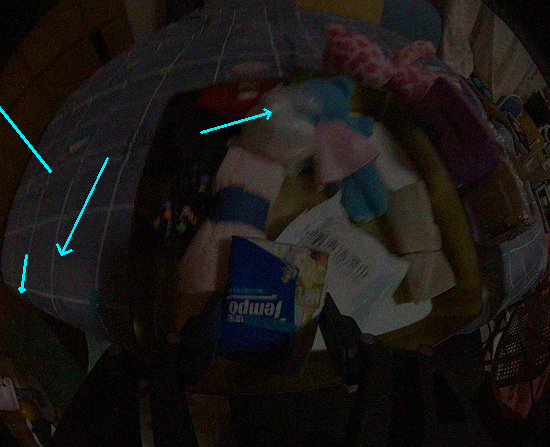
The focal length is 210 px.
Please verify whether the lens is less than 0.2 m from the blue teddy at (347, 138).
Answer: yep
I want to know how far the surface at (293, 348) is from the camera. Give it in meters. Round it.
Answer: 0.10 m
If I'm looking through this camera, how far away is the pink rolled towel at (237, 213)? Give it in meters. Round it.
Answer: 0.14 m
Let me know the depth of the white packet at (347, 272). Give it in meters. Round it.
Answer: 0.14 m
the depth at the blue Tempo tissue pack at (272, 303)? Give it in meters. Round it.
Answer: 0.10 m
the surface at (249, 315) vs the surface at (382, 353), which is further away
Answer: the surface at (249, 315)
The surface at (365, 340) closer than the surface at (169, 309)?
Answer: yep
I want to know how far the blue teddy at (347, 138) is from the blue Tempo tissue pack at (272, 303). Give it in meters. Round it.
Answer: 0.15 m
